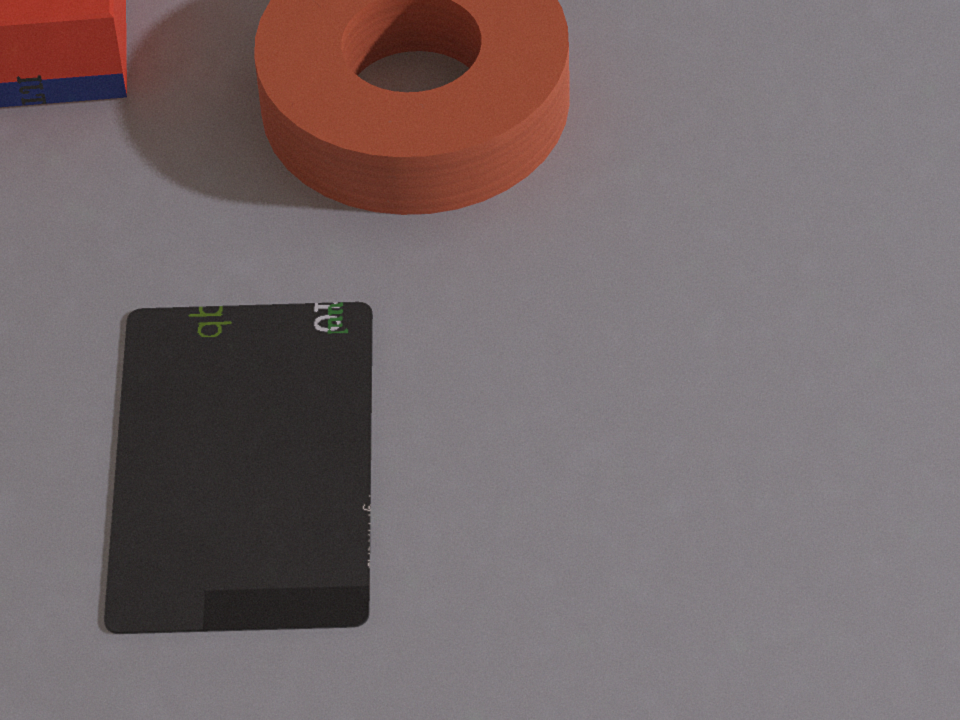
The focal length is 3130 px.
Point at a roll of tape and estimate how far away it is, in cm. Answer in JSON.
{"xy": [412, 131], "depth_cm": 69.5}
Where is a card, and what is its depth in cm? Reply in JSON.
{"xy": [243, 470], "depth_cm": 65.9}
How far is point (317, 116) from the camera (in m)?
0.699
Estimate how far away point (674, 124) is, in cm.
72.0
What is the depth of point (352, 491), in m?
0.655
